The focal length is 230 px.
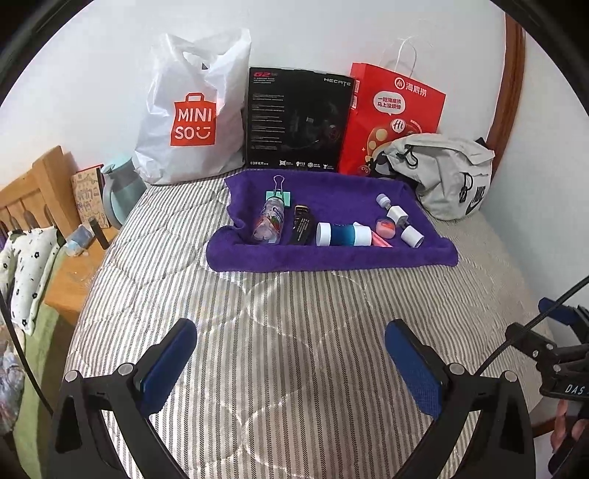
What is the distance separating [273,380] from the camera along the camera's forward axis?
0.199 meters

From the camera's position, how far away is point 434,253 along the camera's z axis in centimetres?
29.8

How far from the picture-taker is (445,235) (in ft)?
1.275

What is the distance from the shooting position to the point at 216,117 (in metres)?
0.329

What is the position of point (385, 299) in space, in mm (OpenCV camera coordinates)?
(125, 57, 276)

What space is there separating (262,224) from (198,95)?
267mm

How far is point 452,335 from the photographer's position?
9.31 inches

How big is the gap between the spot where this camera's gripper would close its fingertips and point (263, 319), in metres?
0.125

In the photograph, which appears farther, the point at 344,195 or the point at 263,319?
the point at 344,195

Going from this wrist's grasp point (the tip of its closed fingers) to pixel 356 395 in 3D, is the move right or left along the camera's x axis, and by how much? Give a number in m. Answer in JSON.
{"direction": "right", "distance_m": 0.066}

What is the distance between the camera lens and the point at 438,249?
0.975ft

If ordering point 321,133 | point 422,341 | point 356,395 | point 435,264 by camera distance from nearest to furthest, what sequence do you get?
point 356,395, point 422,341, point 435,264, point 321,133

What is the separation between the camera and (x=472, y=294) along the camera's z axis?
0.288 meters

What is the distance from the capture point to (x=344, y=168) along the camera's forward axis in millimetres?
484

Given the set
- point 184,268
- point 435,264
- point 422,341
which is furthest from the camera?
point 435,264

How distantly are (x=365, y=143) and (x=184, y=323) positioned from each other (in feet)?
1.568

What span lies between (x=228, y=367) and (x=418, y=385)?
0.615 ft

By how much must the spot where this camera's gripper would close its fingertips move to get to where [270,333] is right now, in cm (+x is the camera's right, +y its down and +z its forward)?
(-2.2, 5.0, 10.4)

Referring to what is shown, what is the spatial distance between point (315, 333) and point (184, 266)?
0.632 feet

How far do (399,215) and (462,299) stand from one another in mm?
181

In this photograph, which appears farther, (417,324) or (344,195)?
(344,195)

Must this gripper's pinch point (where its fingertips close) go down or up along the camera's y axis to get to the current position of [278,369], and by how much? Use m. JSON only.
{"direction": "down", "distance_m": 0.079}

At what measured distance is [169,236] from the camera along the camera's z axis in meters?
0.324

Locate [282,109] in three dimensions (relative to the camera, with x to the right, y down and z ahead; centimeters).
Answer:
(-1.7, -29.2, 38.6)

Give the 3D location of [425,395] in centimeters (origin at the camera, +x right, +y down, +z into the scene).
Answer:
(5.1, 5.3, 6.2)

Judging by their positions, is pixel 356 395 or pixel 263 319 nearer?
pixel 356 395

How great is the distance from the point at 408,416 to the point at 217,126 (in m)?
0.507
